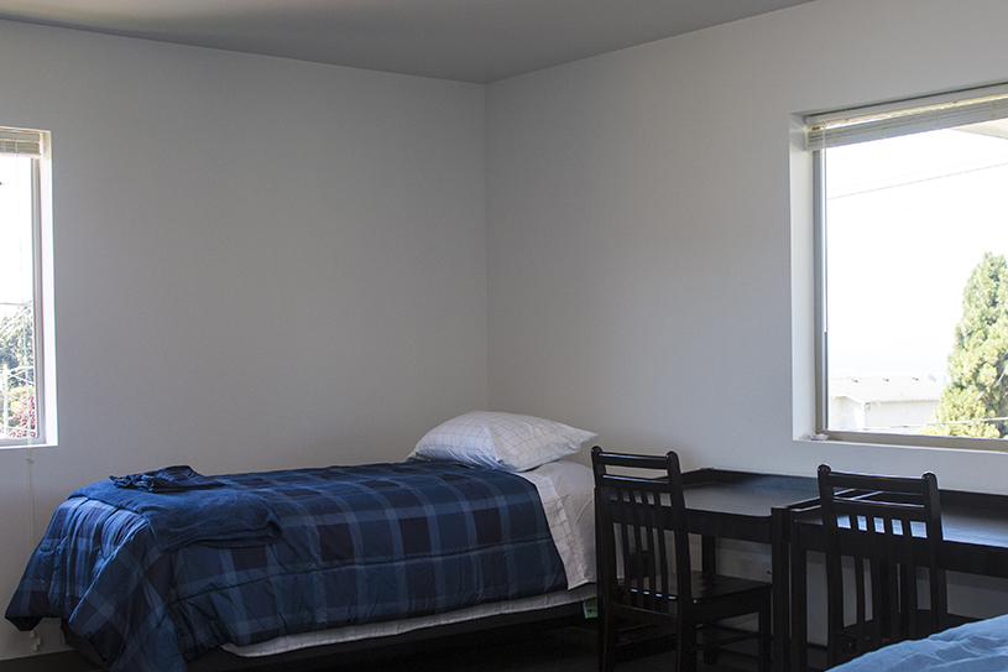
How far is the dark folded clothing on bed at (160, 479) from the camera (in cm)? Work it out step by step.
Opposite edges: (116, 486), (213, 477)
True span ≈ 33.0 cm
Span in the image = √((213 − 116)² + (486 − 477)²) = 97 px
Focal length ≈ 1110 px
Distance = focal length × true span / span in the image = 1110 × 33.0 / 97 = 377.6 cm
